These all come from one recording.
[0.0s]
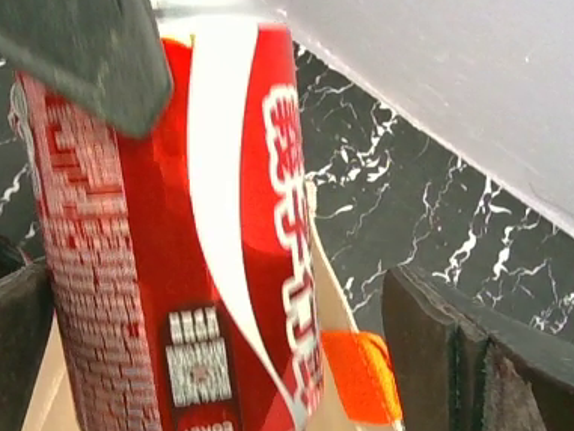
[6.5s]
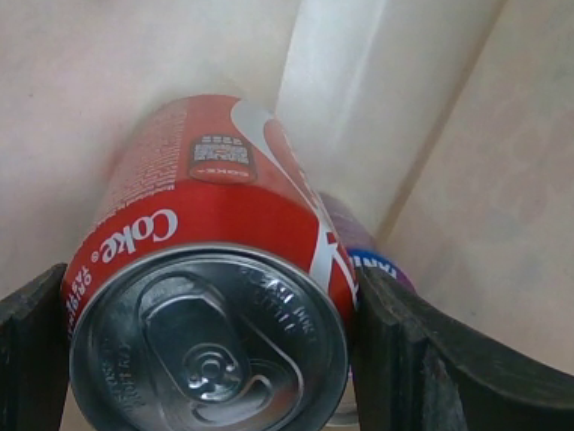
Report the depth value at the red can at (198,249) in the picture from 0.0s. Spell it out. Twelve centimetres
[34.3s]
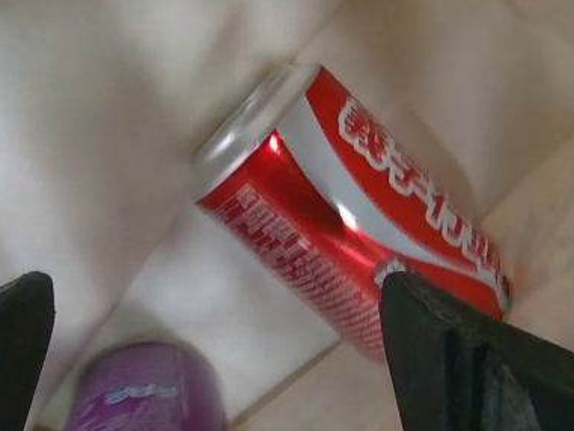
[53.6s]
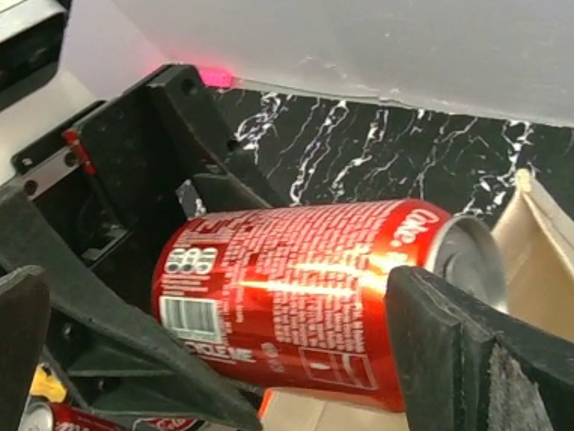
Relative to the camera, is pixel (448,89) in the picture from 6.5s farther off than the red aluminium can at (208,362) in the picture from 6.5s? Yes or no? Yes
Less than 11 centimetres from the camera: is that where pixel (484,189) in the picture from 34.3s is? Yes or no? No
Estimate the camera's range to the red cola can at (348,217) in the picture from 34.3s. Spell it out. Nineteen centimetres
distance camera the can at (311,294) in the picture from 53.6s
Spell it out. Eighteen centimetres
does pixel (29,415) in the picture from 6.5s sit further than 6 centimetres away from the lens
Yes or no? Yes
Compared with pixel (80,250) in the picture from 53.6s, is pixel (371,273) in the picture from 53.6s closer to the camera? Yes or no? Yes
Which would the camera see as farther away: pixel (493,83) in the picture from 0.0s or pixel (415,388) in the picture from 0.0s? Pixel (493,83) in the picture from 0.0s
